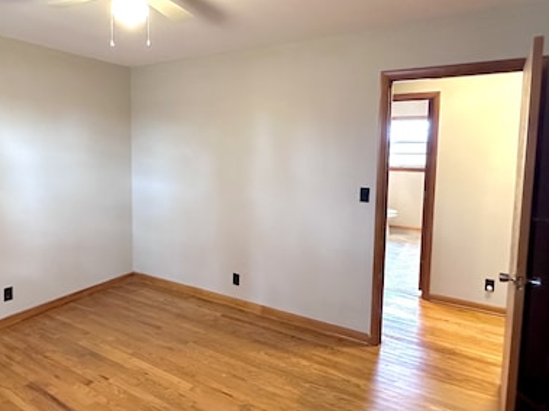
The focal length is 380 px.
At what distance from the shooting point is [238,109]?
3.30 metres

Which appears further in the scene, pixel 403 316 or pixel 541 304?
pixel 403 316

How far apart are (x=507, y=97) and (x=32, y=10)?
374cm

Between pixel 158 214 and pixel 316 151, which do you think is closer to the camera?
pixel 316 151

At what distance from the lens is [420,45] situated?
264cm

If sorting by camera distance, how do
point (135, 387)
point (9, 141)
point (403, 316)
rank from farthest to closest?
point (403, 316) → point (9, 141) → point (135, 387)

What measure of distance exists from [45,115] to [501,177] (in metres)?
3.98

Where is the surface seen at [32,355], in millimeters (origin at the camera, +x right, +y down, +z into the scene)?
(-1709, 1049, 2533)

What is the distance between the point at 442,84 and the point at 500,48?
1.28 metres

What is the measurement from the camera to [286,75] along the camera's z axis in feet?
10.0

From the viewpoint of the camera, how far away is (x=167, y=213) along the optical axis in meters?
3.82

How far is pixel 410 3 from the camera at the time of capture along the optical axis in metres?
2.26

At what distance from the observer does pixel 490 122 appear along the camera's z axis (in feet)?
11.8

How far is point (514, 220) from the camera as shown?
7.28 feet

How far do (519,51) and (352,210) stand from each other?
1402 millimetres

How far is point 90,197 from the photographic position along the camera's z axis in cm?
351

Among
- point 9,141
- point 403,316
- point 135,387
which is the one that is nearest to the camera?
point 135,387

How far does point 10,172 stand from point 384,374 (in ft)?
10.3

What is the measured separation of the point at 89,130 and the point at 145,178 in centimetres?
76

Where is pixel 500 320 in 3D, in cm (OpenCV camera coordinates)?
(186, 95, 362)

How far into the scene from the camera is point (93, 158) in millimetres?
3481

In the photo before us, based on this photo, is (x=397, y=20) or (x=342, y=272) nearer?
(x=397, y=20)

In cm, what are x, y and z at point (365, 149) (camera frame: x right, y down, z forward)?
(64, -42, 288)
